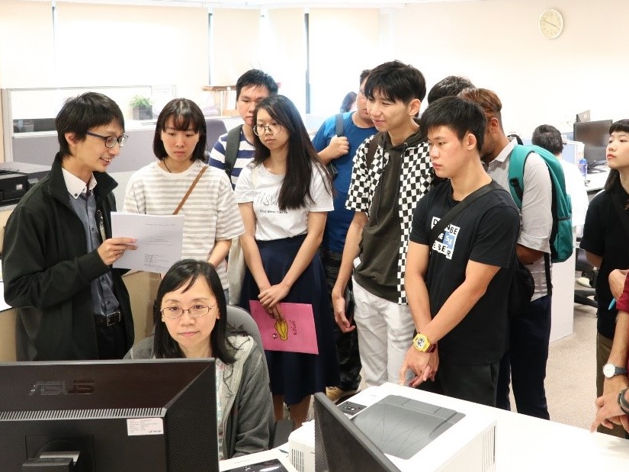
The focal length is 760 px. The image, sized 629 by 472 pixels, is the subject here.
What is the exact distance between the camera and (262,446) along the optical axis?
2.06 m

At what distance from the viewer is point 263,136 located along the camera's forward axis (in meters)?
2.93

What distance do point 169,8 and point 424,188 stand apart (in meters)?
7.59

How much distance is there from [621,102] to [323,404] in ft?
24.5

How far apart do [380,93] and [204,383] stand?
152 centimetres

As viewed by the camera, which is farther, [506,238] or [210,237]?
[210,237]

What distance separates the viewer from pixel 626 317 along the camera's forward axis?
202cm

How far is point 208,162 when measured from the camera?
10.5 feet

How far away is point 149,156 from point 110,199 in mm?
3521

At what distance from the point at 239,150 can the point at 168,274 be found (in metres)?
1.23

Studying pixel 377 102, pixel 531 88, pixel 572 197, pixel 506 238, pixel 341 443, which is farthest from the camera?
pixel 531 88

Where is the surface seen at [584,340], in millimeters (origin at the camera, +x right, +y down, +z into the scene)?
(1650, 639, 4600)

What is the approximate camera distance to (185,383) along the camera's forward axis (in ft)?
4.73

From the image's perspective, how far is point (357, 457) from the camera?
1196 mm

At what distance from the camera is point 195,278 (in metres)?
2.09

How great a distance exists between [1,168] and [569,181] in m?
3.34

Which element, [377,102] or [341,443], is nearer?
[341,443]

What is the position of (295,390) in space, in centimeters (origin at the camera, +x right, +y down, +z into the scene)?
(-8, 63, 310)

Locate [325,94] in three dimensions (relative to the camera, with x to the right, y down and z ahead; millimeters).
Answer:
(159, -1960, 10492)

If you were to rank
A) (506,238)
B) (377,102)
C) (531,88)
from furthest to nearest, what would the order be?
(531,88) > (377,102) > (506,238)

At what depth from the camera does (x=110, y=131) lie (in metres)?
2.29

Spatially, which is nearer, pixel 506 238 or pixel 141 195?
pixel 506 238

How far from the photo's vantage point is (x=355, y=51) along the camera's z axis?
10.4 meters
